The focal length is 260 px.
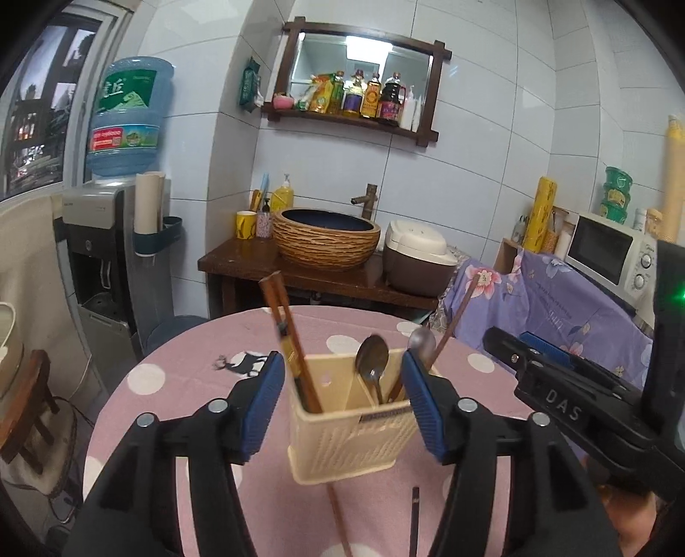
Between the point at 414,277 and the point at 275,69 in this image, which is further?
the point at 275,69

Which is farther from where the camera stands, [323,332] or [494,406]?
[323,332]

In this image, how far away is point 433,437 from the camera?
0.070 m

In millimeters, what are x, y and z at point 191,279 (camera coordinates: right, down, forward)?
(-554, -28, 848)

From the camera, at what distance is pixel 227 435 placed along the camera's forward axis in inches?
2.54

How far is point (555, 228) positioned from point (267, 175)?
133.1cm

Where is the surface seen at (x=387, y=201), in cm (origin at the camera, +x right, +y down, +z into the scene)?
(19.8, -38.4, 111.9)

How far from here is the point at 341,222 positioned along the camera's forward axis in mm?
1041

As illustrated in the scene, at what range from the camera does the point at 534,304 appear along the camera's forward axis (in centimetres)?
86.2

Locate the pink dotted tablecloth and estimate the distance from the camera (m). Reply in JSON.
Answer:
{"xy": [180, 386], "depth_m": 0.324}

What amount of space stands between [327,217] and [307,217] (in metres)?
0.084

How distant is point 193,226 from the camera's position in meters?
0.768

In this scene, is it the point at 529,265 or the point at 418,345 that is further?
the point at 529,265

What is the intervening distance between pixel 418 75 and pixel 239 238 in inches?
43.03

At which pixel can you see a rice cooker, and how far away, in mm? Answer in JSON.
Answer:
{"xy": [417, 257], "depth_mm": 713}

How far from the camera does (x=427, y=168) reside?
105.0 cm

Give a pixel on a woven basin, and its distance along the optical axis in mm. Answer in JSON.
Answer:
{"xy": [325, 238], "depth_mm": 755}

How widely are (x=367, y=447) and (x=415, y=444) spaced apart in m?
0.137

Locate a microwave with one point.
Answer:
(608, 253)

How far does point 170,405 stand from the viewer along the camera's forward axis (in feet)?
0.939

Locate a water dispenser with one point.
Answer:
(107, 257)

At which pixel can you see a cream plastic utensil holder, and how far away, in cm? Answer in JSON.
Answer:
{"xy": [349, 441], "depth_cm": 20.5}

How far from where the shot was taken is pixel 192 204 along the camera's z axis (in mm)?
735
